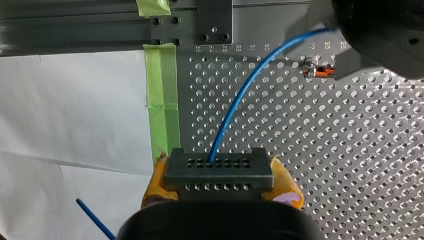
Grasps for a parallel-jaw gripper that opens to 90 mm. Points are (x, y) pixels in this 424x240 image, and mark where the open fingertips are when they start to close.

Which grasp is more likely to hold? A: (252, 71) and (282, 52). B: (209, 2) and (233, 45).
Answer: A

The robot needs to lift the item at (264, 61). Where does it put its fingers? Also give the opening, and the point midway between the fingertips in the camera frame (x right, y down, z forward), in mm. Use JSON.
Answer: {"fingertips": [[263, 45], [279, 66]], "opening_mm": 24, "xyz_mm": [53, -66, 274]}

